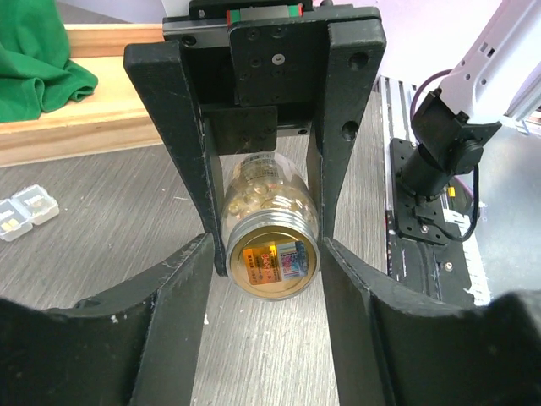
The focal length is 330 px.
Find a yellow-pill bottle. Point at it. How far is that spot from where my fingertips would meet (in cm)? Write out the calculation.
Where the fingertips would meet: pixel (265, 241), depth ~ 14.9 cm
Yellow-pill bottle: pixel (269, 223), depth ~ 13.5 cm
Ahead = object depth - fingertip depth = 13.5 - 14.9 = -1.4 cm
Right of the fingertips ~ 0.2 cm
Down from the fingertips ~ -0.9 cm
Total distance = sqrt(ahead**2 + right**2 + down**2) = sqrt((-1.4)**2 + 0.2**2 + (-0.9)**2) = 1.7 cm
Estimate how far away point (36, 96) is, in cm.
43.1
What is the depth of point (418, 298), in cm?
8.1
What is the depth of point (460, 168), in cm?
39.8
